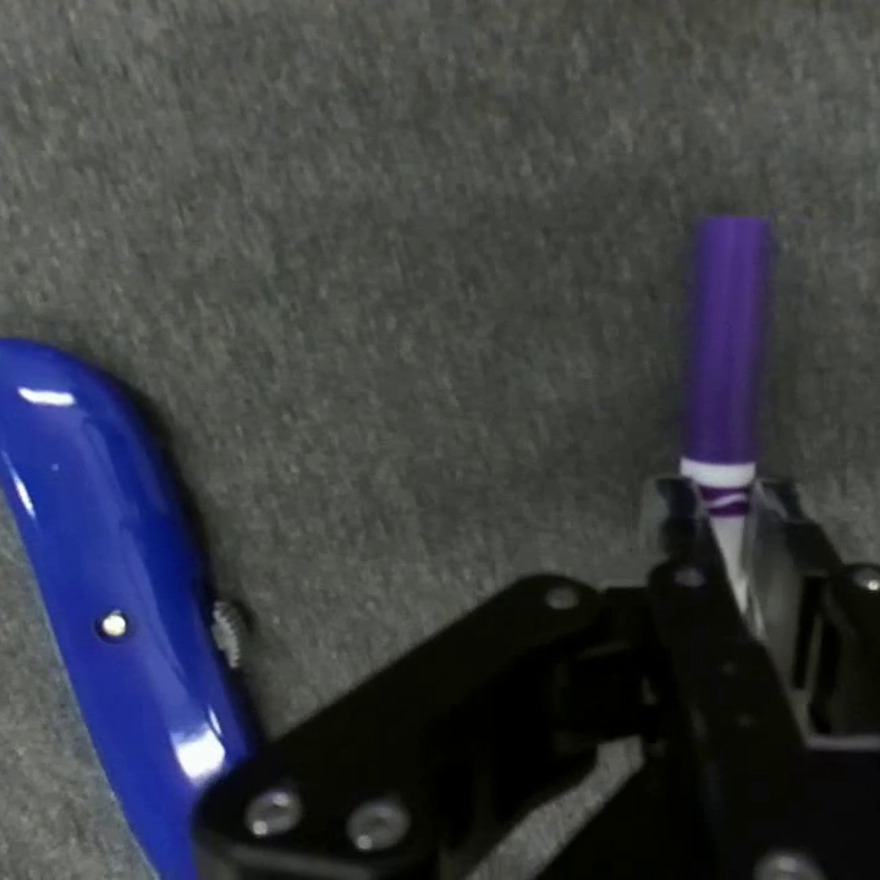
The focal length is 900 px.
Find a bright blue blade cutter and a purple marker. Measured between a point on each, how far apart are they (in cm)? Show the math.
Bright blue blade cutter: pixel (98, 561), depth ≈ 17.1 cm
Purple marker: pixel (729, 341), depth ≈ 16.6 cm
Gap across the image ≈ 12.6 cm
Depth gap = 17.1 − 16.6 = 0.5 cm
Straight-line distance = √(gap across the image² + depth gap²) = √(12.6² + 0.5²) = 12.6 cm
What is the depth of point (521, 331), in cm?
17.5
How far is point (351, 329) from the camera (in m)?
0.17
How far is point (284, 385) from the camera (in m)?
0.18
